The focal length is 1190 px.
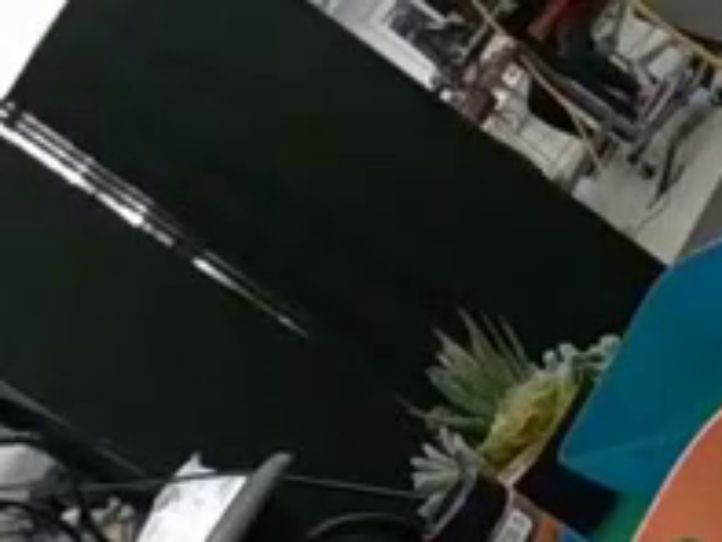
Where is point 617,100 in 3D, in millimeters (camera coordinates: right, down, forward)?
(788, -512, 3688)

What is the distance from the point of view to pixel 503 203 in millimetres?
2309

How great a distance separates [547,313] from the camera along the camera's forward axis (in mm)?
2309

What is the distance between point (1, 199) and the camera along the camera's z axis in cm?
213.0

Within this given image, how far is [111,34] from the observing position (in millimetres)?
2214

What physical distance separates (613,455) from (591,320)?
173.1 cm

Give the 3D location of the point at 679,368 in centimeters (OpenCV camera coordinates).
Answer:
(18.2, 5.6, 66.7)

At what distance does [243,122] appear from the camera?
87.87 inches

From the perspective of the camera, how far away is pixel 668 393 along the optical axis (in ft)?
2.191

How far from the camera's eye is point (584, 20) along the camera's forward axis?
11.839 ft

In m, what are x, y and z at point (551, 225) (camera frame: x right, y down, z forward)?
(0.372, -0.084, 2.323)

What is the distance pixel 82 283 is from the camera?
212.3cm

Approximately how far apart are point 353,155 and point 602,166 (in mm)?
1684

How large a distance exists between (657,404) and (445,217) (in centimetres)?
161.9

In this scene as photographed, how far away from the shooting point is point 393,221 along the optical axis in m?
2.256

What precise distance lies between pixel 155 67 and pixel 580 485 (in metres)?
1.666
